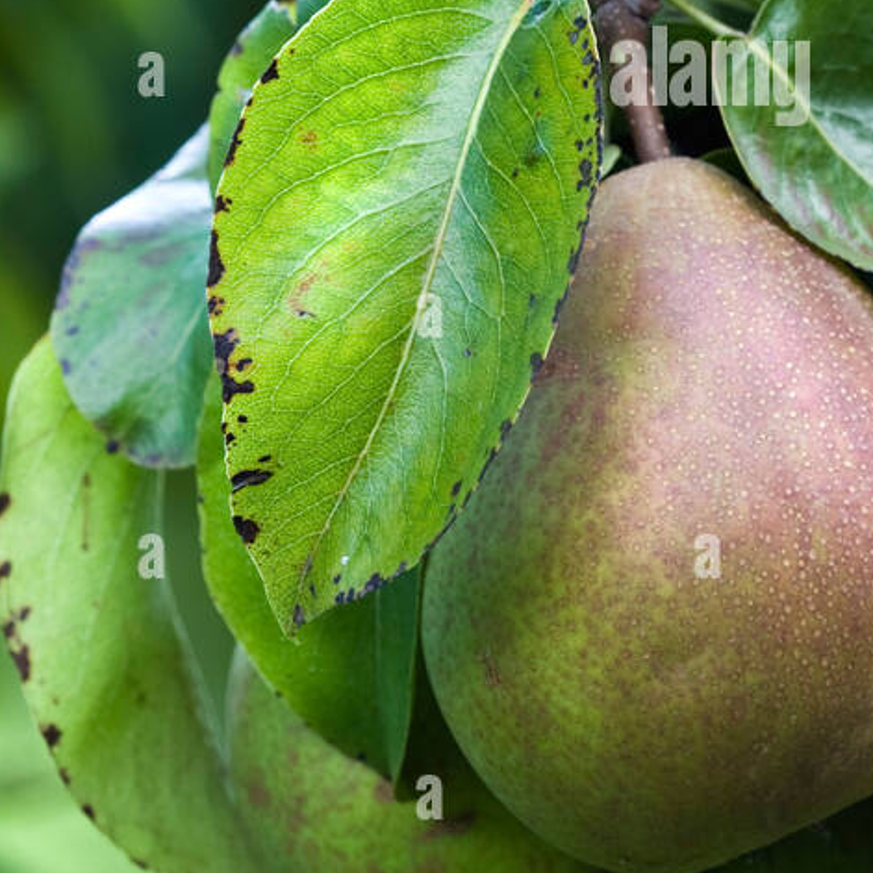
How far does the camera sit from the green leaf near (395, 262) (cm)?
Its depth is about 54.1 cm.
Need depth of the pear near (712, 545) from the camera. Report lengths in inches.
I'd estimate 21.3 in.
